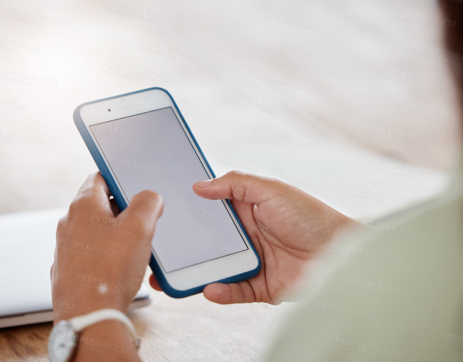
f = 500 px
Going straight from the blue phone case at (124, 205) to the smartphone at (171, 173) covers 2 in.
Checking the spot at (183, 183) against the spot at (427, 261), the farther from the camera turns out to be the spot at (183, 183).
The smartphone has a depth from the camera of 15 in.
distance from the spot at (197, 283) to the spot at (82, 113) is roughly 6 in
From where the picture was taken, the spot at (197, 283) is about 13 in away.
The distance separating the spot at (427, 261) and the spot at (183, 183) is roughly 8 in.
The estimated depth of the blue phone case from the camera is 13 in.
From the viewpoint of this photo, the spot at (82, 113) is 14 in away.
